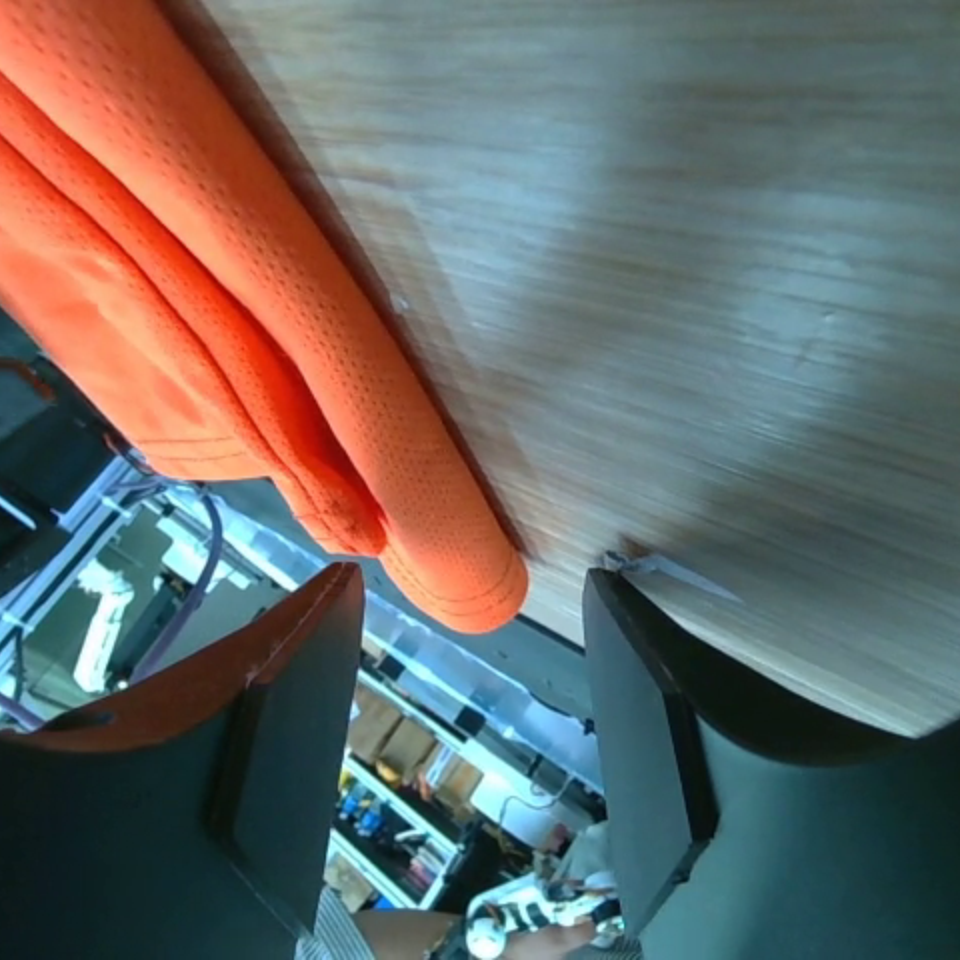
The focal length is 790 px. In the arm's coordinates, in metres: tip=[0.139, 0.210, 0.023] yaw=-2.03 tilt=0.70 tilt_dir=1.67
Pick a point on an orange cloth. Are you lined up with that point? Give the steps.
Orange cloth: at (53, 139)
Going straight down, the gripper lands at: (482, 556)
Error right in the picture ≈ -0.065 m
Error up in the picture ≈ 0.070 m
Picture right, in the arm's axes = (cos(yaw), sin(yaw)) = (cos(-2.03), sin(-2.03)) = (-0.443, -0.896)
Picture up, in the arm's axes = (-sin(yaw), cos(yaw)) = (0.896, -0.443)
Move = error right · picture right + error up · picture up = -0.065 · (-0.443, -0.896) + 0.070 · (0.896, -0.443) = (0.092, 0.027) m
Goal = tip + move = (0.139, 0.210) + (0.092, 0.027) = (0.231, 0.237) m
Length of the move = √(0.092² + 0.027²) = 0.096 m
Lined up (within 0.02 m)? 0.096 ≥ 0.02, so no
